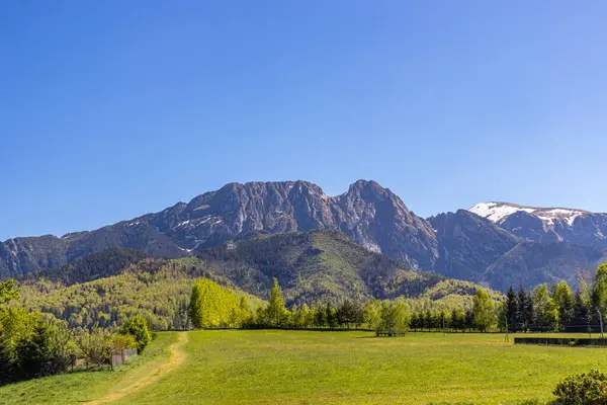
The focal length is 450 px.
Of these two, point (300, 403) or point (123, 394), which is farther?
point (123, 394)

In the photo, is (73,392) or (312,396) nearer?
(312,396)

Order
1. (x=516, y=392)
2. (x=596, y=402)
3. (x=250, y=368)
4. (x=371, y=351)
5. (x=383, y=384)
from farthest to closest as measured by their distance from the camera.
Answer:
(x=371, y=351) → (x=250, y=368) → (x=383, y=384) → (x=516, y=392) → (x=596, y=402)

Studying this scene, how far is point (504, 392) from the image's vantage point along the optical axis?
3306cm

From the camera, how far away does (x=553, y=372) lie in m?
41.9

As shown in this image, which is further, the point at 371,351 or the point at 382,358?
the point at 371,351

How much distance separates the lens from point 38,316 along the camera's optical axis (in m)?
72.4

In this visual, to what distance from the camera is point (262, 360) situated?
62.8 metres

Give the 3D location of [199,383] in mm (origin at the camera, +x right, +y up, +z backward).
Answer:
(-10712, -18655, -46812)

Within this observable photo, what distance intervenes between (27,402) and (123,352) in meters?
22.7

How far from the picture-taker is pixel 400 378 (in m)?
42.9

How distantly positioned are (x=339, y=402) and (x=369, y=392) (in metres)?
4.53

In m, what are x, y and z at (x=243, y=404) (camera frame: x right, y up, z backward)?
(-4.65, -15.57, -34.97)

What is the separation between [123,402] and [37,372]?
33479mm

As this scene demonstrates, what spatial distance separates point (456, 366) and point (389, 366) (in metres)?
7.31

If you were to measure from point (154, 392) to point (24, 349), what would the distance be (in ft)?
104

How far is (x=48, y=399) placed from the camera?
146 feet

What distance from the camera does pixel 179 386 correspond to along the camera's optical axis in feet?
151

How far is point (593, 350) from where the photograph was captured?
211ft

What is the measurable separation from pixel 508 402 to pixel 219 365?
1633 inches

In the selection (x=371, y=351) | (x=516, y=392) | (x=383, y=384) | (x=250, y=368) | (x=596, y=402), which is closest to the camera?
(x=596, y=402)

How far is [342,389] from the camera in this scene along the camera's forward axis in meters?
38.8

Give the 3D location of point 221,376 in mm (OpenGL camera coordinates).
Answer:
(-9171, -19299, -50406)
